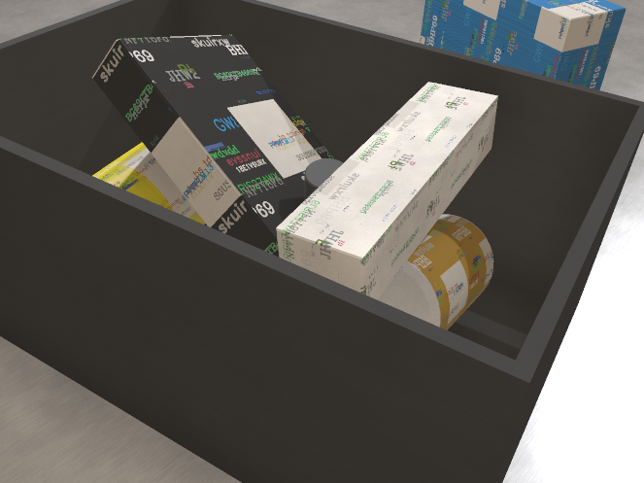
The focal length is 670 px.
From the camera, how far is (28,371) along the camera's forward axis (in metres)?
0.44

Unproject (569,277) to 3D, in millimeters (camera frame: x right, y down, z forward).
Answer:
(103, 15, 279)

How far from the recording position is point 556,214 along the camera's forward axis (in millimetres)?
478

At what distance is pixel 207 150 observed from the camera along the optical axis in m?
0.40

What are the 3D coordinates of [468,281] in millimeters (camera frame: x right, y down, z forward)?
(90, 24, 412)

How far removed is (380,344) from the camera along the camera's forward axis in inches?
10.37

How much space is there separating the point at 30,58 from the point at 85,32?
0.164 ft

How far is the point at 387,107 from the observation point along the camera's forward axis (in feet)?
1.66

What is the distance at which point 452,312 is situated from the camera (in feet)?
1.26

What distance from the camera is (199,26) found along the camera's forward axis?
22.04 inches

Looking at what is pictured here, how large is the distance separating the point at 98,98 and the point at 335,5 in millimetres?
598

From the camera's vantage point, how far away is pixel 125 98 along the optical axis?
416mm

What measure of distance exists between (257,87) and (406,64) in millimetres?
108

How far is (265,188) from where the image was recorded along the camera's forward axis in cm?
41.6

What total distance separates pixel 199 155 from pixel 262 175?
0.04 metres

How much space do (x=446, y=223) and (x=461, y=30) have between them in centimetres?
23.3

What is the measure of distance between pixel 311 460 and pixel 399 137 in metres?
0.19

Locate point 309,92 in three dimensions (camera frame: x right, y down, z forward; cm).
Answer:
(-1.0, -11.9, 53.6)
